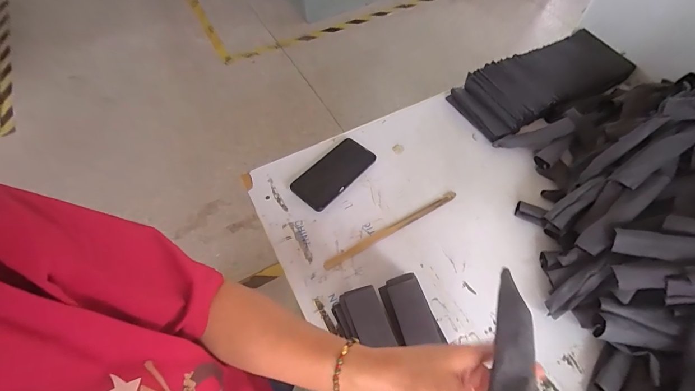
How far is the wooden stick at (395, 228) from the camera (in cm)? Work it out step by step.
Edge pixels: (324, 267), (454, 192)
Physical span parallel to the image plane ≈ 25.8 cm
Span in the image = √((454 - 324)² + (267 - 192)²) = 150 px
Focal length ≈ 340 px
Depth = focal length × physical span / span in the image = 340 × 25.8 / 150 = 58.5 cm
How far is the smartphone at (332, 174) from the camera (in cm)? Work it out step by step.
Edge pixels: (303, 201), (362, 145)
Physical span parallel to the image plane ≈ 15.3 cm
Span in the image = √((362 - 303)² + (201 - 145)²) = 81 px
Depth = focal length × physical span / span in the image = 340 × 15.3 / 81 = 64.2 cm
